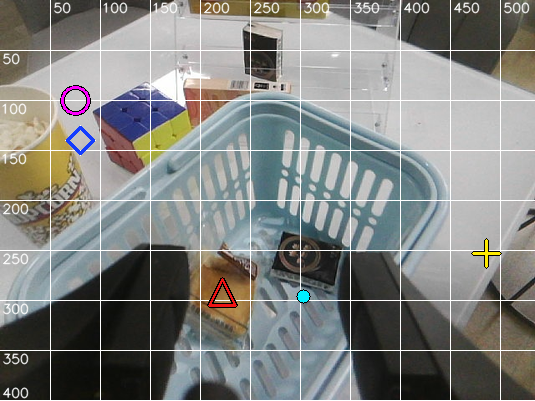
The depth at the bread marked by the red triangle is 420 mm.
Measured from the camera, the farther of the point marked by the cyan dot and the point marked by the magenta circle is the point marked by the magenta circle.
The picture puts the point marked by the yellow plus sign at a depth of 520 mm.
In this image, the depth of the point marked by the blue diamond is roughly 643 mm.
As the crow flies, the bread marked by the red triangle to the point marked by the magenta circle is 472 mm.
